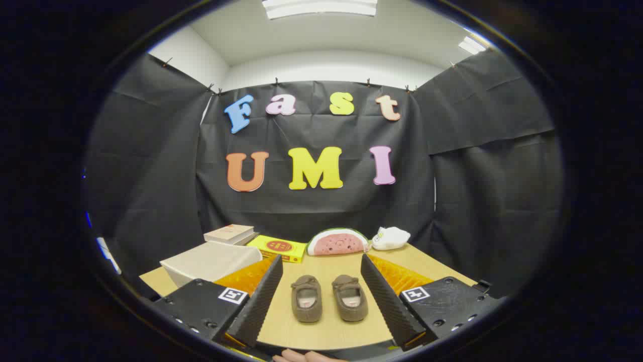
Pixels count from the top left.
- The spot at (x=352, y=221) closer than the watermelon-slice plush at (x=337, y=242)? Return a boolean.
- false
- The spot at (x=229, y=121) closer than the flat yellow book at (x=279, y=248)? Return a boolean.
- false
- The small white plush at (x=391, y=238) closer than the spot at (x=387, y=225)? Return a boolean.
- true
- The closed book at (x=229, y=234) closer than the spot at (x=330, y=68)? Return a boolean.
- true
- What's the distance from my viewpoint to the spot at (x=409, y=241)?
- 40.3 inches
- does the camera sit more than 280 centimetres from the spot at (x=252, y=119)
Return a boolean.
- false
